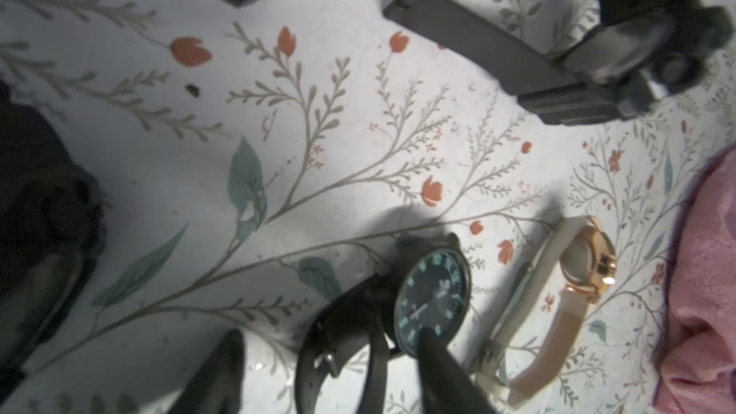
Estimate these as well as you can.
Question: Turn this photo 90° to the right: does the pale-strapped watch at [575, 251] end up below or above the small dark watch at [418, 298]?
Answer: Below

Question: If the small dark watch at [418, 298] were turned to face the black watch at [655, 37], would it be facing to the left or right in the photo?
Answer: Right

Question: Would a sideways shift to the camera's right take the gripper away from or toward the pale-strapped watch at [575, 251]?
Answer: Toward

